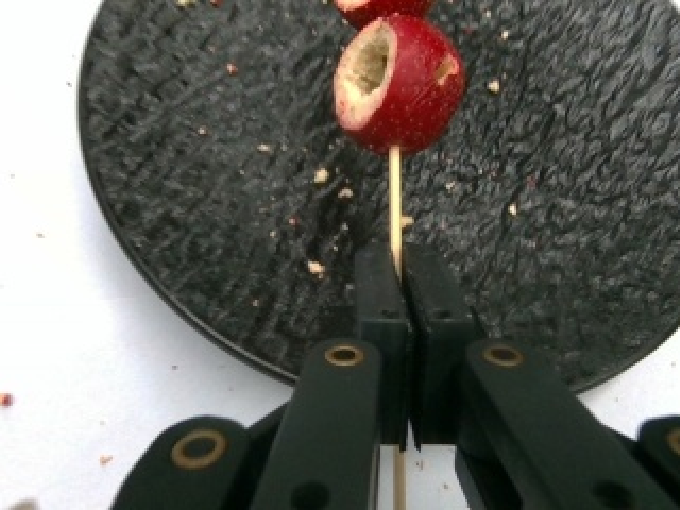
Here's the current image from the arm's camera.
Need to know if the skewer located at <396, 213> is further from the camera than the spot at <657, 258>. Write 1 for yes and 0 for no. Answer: 0
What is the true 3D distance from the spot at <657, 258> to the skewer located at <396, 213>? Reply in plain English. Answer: distance from the spot at <657, 258> to the skewer located at <396, 213> is roughly 8.6 centimetres
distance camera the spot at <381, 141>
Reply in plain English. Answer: In camera coordinates, the spot at <381, 141> has a depth of 10.2 centimetres.
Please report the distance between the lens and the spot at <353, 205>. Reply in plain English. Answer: The depth of the spot at <353, 205> is 14.2 centimetres.
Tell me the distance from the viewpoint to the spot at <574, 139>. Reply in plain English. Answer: From where the picture was taken, the spot at <574, 139> is about 15.8 centimetres away.
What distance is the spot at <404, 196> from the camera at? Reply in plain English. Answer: The spot at <404, 196> is at a depth of 14.5 centimetres.
